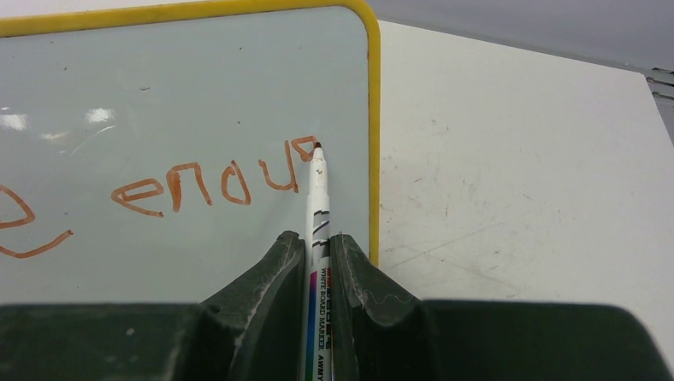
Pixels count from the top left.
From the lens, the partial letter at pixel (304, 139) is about 0.171 m away.
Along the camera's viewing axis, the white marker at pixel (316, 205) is 0.150 m out.
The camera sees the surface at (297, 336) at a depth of 0.102 m.
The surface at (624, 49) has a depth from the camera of 0.507 m.
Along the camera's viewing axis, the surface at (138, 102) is 0.145 m out.
